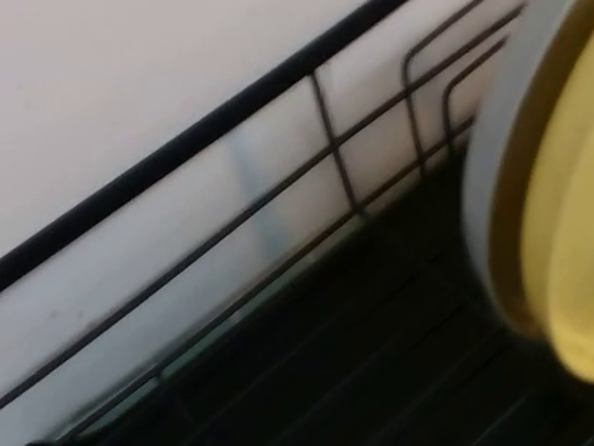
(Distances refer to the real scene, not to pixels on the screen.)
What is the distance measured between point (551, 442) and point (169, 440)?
18.3 cm

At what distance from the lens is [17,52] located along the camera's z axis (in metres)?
0.322

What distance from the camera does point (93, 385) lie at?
44.2cm

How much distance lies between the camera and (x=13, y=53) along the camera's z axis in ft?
1.055

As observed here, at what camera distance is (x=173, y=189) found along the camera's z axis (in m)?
0.403

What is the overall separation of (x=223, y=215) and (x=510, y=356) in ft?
0.512

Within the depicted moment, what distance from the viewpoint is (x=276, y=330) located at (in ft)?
1.492

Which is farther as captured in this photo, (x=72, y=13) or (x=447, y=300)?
(x=447, y=300)

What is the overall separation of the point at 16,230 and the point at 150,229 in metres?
0.066

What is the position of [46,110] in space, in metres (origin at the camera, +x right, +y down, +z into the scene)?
(-0.096, -0.043, 0.341)

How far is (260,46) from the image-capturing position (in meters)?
0.383

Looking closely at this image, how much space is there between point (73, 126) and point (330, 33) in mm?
122

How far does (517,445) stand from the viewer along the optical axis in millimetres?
374

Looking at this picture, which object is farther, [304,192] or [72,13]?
[304,192]

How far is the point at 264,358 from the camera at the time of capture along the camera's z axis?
445 mm

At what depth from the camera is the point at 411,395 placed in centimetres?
40.7

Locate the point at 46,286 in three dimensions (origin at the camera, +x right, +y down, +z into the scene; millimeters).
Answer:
(-112, 29, 391)

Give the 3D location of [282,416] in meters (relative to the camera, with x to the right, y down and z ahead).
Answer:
(-0.007, 0.094, 0.418)

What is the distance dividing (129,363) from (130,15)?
19.0 cm

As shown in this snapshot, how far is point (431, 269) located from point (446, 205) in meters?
0.047

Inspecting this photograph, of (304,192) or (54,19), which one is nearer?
(54,19)
